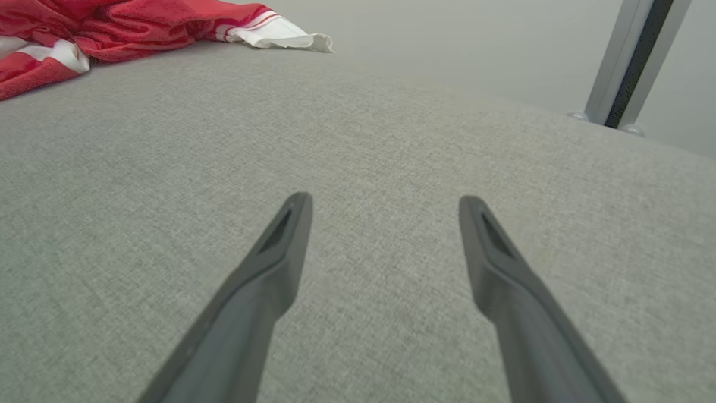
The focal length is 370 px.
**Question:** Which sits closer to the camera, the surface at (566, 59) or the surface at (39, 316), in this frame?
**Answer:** The surface at (39, 316)

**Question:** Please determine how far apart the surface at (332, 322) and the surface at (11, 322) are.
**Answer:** Approx. 12.8 centimeters

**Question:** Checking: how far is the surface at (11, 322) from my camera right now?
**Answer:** Approx. 15.4 centimeters

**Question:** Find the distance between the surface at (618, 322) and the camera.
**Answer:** Approx. 13.5 centimeters

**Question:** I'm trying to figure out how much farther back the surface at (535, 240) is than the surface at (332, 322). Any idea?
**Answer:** Approx. 2.7 centimeters

